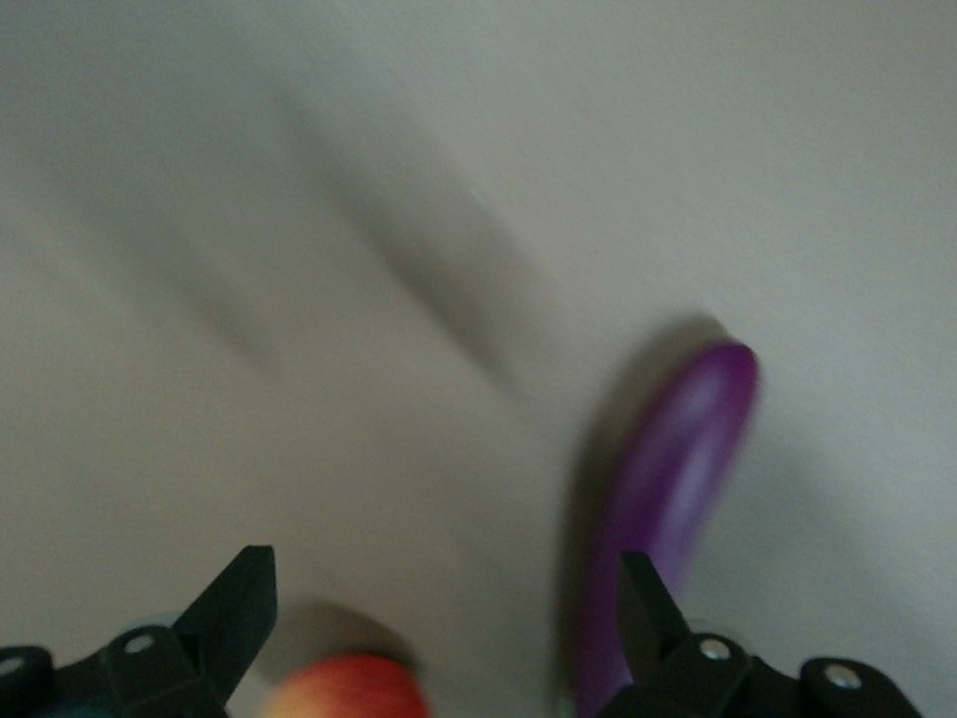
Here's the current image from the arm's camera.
Question: In standard image pixel coordinates, would the check x(the eggplant @ 673,479) < x(the pomegranate @ 353,690) pass?
Options: yes | no
Answer: no

Question: To keep the eggplant @ 673,479 from colliding with the pomegranate @ 353,690, which sideways direction in the image should it not be moved, left or right?
Options: right | left
Answer: left

